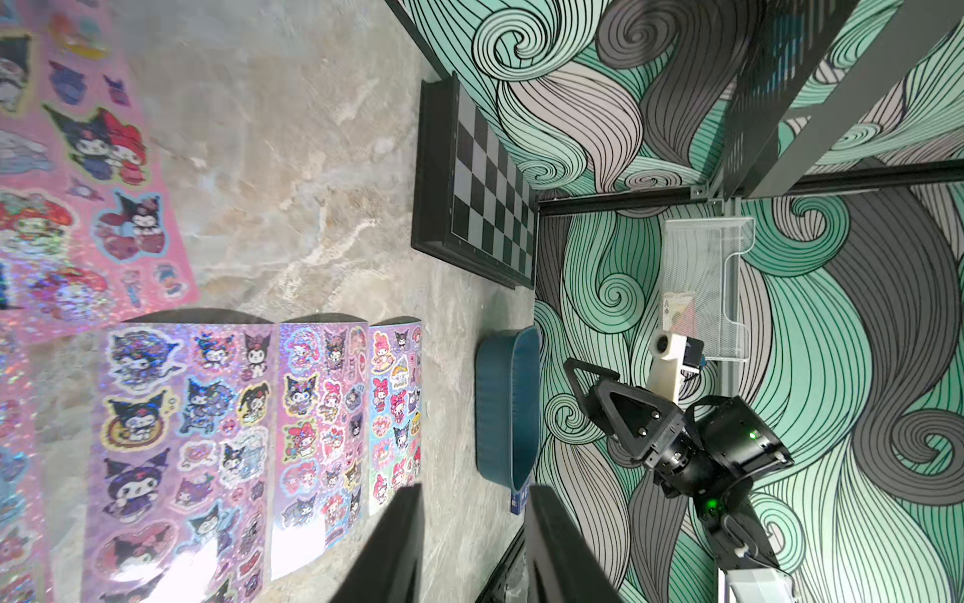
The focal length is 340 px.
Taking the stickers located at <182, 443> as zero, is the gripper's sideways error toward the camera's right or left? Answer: right
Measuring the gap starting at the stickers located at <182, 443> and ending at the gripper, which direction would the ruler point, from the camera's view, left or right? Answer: right
